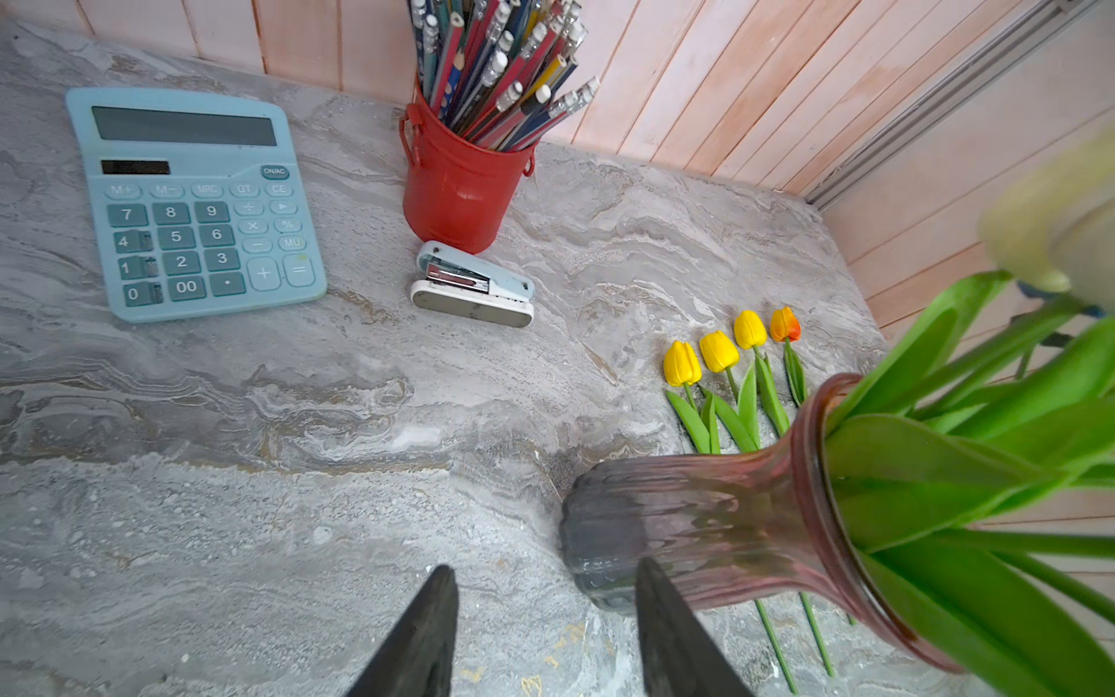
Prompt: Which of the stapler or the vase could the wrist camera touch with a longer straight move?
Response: The stapler.

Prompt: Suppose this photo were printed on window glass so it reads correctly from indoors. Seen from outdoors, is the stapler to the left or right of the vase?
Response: Right.

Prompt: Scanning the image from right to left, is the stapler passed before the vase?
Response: No.

